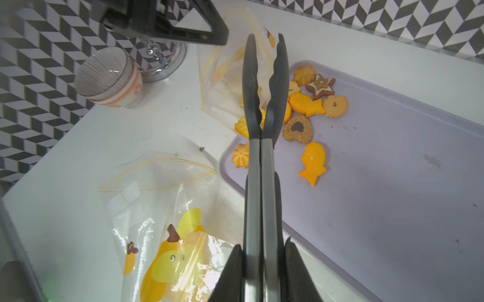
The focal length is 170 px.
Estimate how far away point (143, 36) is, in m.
0.146
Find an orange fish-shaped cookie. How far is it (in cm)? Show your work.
Position in the image: (313, 158)
Opposite edges: (310, 184), (317, 143)
Size in the image = √((317 - 310)² + (184 - 143)²) = 42 px
True size ≈ 6.3 cm
Depth = focal length × true size / size in the image = 170 × 6.3 / 42 = 25.5 cm
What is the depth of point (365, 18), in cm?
34.4
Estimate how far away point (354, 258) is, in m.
0.214
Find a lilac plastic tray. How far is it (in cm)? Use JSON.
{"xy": [389, 217], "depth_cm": 22.4}
